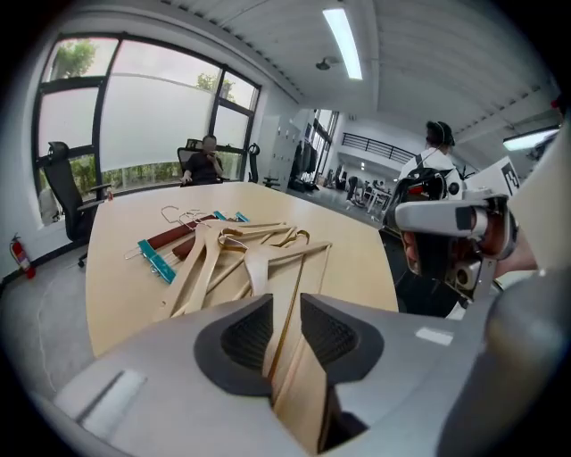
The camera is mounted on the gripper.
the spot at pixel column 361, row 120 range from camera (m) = 4.21
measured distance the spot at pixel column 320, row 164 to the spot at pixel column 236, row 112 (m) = 3.58
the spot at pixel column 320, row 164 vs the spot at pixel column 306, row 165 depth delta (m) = 0.91
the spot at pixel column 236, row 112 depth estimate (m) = 2.03
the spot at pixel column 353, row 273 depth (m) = 0.31
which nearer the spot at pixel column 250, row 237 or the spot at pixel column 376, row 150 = spot at pixel column 250, row 237
